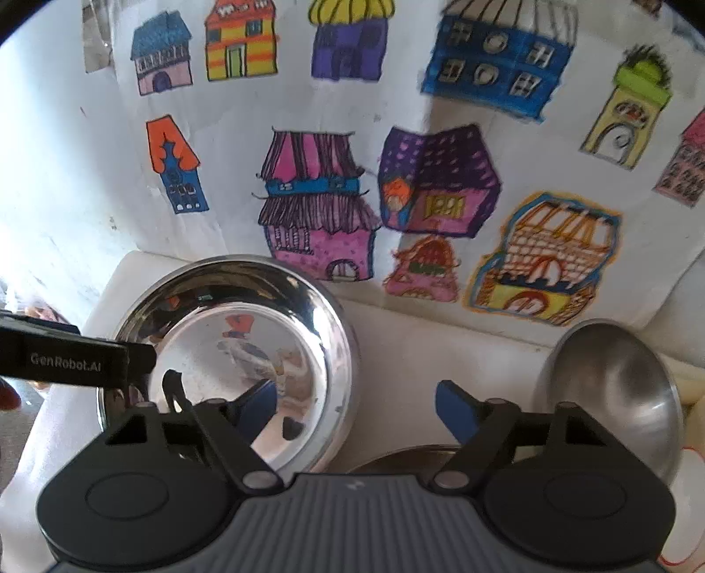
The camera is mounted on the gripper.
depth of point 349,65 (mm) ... 113
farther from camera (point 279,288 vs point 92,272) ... point 92,272
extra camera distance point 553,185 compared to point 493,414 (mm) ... 48
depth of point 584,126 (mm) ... 102
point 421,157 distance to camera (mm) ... 140
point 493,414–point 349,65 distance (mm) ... 144
